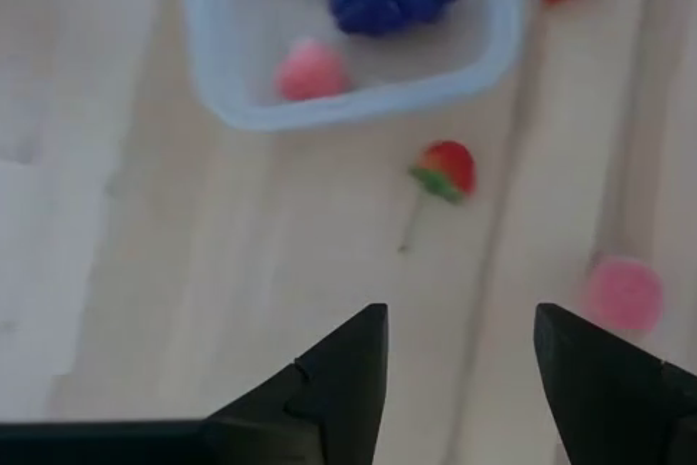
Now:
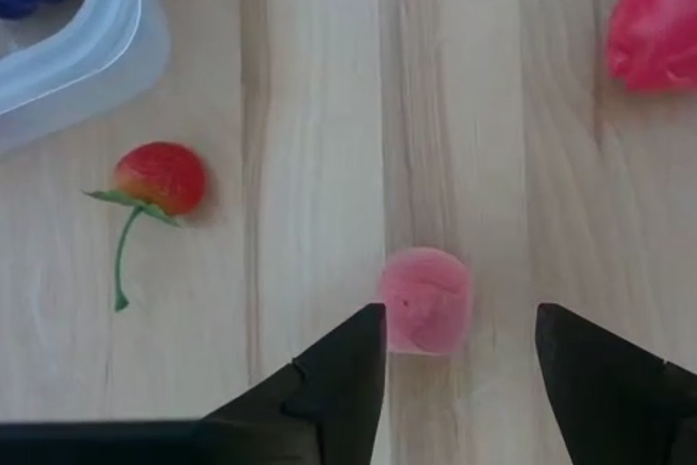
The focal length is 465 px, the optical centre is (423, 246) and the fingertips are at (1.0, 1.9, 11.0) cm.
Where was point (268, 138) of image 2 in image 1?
[522, 155]
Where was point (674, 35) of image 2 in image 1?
out of view
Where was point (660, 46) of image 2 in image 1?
out of view
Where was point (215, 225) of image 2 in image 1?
[470, 207]
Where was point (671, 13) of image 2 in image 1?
out of view
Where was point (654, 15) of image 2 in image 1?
out of view
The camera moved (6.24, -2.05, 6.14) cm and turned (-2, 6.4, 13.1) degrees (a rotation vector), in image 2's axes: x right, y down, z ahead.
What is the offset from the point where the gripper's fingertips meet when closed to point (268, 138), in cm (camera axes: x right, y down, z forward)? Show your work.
Match in image 1: (522, 155)
Lens distortion: small
With the camera's turn undone = (522, 155) rotated by (2, -6.4, -13.1) degrees = (445, 125)
Disparity in x = 445 - 268 = 177 px
Pixels from centre = 445 - 423 = 22 px
Depth = (focal length × move right - pixels from centre × move ahead) / disparity = (465 × 6.24 - 22 × 6.14) / 177 = (2901.6 - 135.08) / 177 = 2766.52 / 177 = 15.6 cm
Right of the camera = (x - centre x) × depth / focal length = (268 - 423) × 15.6 / 465 = -5.2 cm
Down from the camera = (y - centre y) × depth / focal length = (138 - 246) × 15.6 / 465 = -3.6 cm
From the fingertips = (right, down, depth) - fingertips = (-5.2, -3.6, 15.6) - (1.0, 1.9, 11.0) = (-6.2, -5.5, 4.6) cm
Would closing now pinch that exact spot? no
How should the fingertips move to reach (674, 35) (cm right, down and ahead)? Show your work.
Match in image 1: out of view, so can't triangulate
Estimated depth ≈ 11.8 cm
Right of the camera = (x - centre x) × depth / focal length = (674 - 423) × 11.8 / 465 = 6.4 cm
Down from the camera = (y - centre y) × depth / focal length = (35 - 246) × 11.8 / 465 = -5.4 cm
From the fingertips = (right, down, depth) - fingertips = (6.4, -5.4, 11.8) - (1.0, 1.9, 11.0) = (5.4, -7.3, 0.8) cm
Would closing now pinch that exact spot? no
